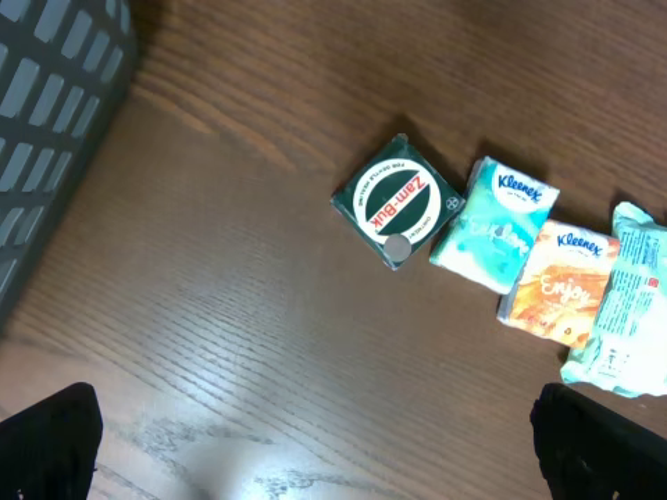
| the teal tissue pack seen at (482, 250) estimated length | 7.3 centimetres |
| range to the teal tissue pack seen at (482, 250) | 28.0 centimetres |
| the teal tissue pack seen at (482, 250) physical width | 4.8 centimetres |
